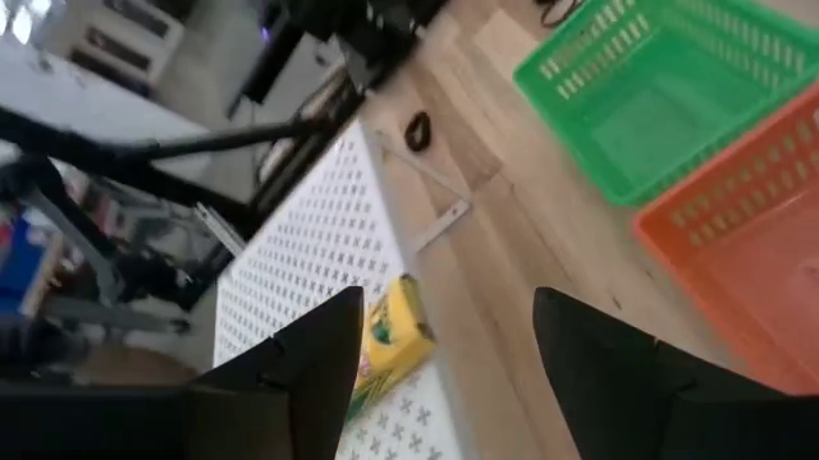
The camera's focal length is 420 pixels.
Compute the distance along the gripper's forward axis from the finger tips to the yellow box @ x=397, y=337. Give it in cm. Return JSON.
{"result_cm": 5.4}
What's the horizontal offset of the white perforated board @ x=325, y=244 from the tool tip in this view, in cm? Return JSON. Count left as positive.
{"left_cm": 6.7}
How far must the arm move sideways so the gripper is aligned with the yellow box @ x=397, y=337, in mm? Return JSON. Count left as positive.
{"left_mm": 16}
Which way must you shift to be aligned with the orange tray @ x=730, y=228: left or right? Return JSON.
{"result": "right"}
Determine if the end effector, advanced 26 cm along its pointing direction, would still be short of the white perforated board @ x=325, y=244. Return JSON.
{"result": false}
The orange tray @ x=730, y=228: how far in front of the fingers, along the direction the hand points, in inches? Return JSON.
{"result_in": 4.8}
